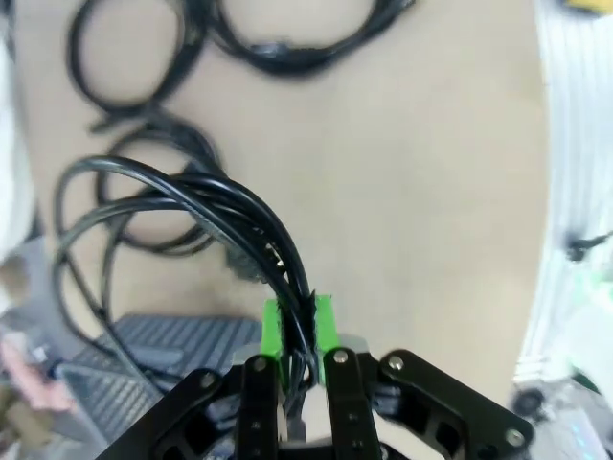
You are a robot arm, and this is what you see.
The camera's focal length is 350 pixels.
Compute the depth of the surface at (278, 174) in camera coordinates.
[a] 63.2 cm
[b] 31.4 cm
b
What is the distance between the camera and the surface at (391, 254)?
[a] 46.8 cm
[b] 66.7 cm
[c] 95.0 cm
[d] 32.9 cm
d
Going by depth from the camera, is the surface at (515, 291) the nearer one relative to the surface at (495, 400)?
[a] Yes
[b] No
a
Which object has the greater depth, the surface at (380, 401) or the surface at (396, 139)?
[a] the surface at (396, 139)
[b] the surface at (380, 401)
a
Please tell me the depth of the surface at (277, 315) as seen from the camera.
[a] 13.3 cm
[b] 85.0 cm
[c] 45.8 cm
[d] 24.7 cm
a
